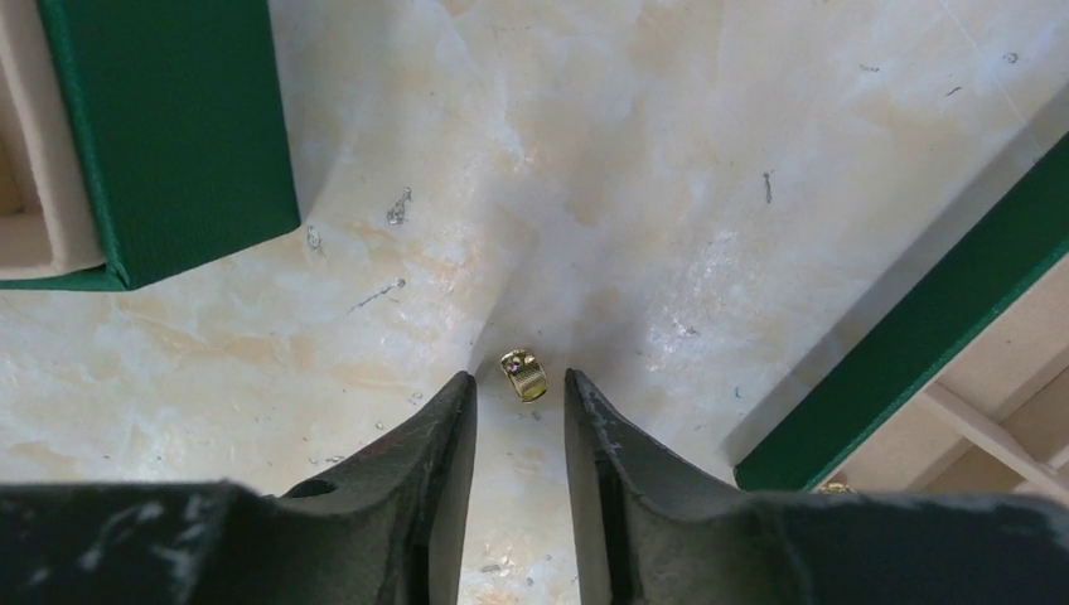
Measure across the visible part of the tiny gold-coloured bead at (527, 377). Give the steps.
Real size ≈ 1.5 cm
Endpoints: (512, 352), (539, 396)
Size in pixels = sqrt((539 - 512)^2 + (396 - 352)^2) = 52 px
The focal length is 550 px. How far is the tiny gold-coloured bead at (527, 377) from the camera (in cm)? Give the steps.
Distance from the camera = focal length * real size / size in pixels = 550 * 1.5 / 52 = 15.9 cm
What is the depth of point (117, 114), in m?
0.086
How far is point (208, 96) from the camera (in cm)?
10.7
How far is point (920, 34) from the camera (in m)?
0.118
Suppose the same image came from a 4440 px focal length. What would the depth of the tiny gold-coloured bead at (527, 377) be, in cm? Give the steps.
Distance from the camera = focal length * real size / size in pixels = 4440 * 1.5 / 52 = 128.1 cm
